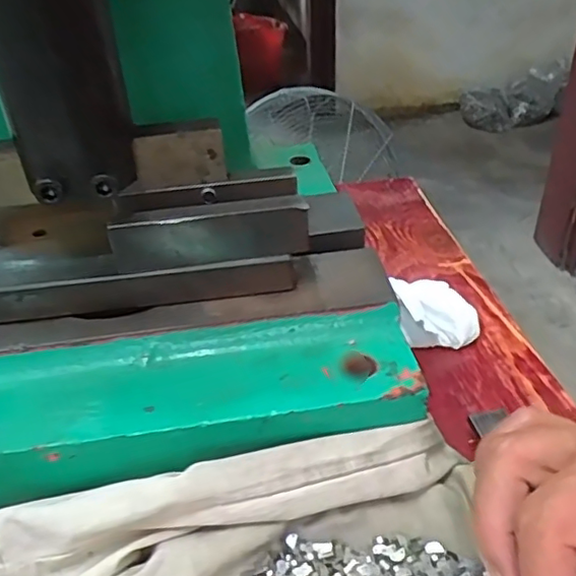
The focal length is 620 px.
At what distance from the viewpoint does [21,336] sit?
0.268 metres

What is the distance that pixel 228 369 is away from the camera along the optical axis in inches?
10.48

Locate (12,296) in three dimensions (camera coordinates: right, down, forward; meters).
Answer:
(-0.119, 0.003, 0.267)

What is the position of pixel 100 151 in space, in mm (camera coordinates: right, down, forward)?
(-78, -56, 256)

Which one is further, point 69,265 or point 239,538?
point 69,265

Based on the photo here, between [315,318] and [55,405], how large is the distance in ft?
0.377

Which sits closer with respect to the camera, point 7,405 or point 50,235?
point 7,405

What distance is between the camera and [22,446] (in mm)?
236

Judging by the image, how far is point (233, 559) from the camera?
23.0cm

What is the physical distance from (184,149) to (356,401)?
131mm

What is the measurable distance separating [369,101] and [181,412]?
2.754 metres

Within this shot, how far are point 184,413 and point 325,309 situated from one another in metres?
0.078

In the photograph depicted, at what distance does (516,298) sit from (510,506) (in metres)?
1.577

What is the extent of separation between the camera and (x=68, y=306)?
27.4cm

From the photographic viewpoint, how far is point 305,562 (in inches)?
9.31

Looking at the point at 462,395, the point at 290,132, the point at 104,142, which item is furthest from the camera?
the point at 290,132

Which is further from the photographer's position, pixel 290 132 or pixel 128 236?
pixel 290 132

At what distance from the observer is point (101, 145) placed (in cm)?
25.6

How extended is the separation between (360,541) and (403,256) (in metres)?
0.230

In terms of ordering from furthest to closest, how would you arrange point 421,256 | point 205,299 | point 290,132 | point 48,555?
point 290,132, point 421,256, point 205,299, point 48,555

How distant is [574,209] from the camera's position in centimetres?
159.3

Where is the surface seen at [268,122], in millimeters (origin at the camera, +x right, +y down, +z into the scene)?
(-41, -349, 1307)

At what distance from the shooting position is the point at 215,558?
0.750 ft
